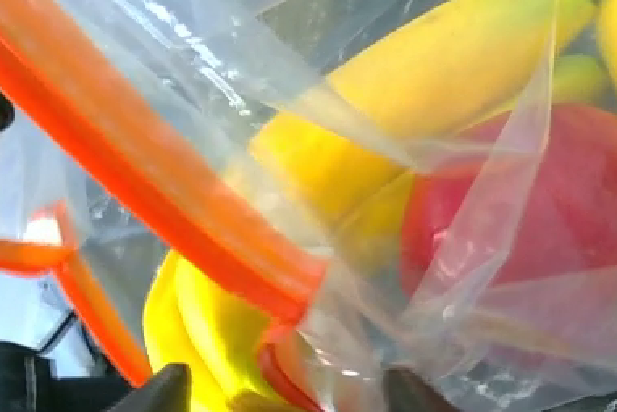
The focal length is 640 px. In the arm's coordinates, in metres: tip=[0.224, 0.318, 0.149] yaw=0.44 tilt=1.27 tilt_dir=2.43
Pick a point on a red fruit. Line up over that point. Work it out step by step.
Red fruit: pixel (611, 201)
Going straight down, the gripper lands at: (284, 380)
Error right in the picture ≈ 0.038 m
Error up in the picture ≈ 0.053 m
Picture right, in the arm's axes = (cos(yaw), sin(yaw)) = (cos(0.44), sin(0.44)) = (0.905, 0.426)
Picture up, in the arm's axes = (-sin(yaw), cos(yaw)) = (-0.426, 0.905)
Move = error right × picture right + error up × picture up = 0.038 × (0.905, 0.426) + 0.053 × (-0.426, 0.905) = (0.012, 0.064) m
Target = tip + move = (0.224, 0.318) + (0.012, 0.064) = (0.236, 0.382) m
Length of the move = √(0.012² + 0.064²) = 0.065 m
Lined up before the move (within 0.02 m)? 0.065 ≥ 0.02, so no
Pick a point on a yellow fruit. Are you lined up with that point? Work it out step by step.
Yellow fruit: pixel (423, 81)
Going straight down, the gripper lands at: (284, 380)
Error right in the picture ≈ 0.003 m
Error up in the picture ≈ 0.093 m
Picture right, in the arm's axes = (cos(yaw), sin(yaw)) = (cos(0.44), sin(0.44)) = (0.905, 0.426)
Picture up, in the arm's axes = (-sin(yaw), cos(yaw)) = (-0.426, 0.905)
Move = error right × picture right + error up × picture up = 0.003 × (0.905, 0.426) + 0.093 × (-0.426, 0.905) = (-0.037, 0.085) m
Target = tip + move = (0.224, 0.318) + (-0.037, 0.085) = (0.187, 0.403) m
Length of the move = √((-0.037)² + 0.085²) = 0.093 m
Lined up (within 0.02 m)? 0.093 ≥ 0.02, so no
